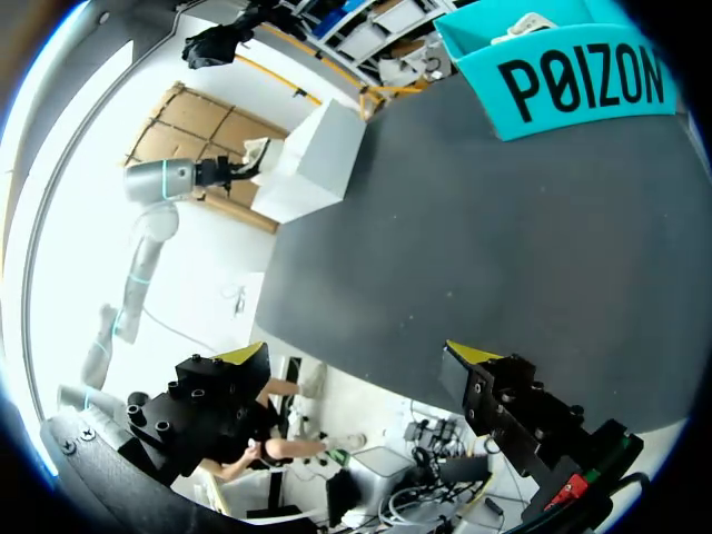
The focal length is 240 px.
<question>What distance separates the spot at (225, 305) from the camera (millimeters)?</question>
<answer>1419 mm.</answer>
<question>Between the spot at (557, 293) and the white block @ (317, 156), which is nearer the lens?</question>
<answer>The spot at (557, 293).</answer>
<question>How far from the spot at (184, 355) is the white block @ (317, 156) (millimeters)?</question>
<answer>1544 mm.</answer>
<question>Which sits in front relative to the camera, the spot at (309, 172) or the spot at (290, 392)?</question>
<answer>The spot at (309, 172).</answer>
<question>So how far away from us is the spot at (416, 318) in this picture (millimeters)?</question>
<answer>312 mm.</answer>
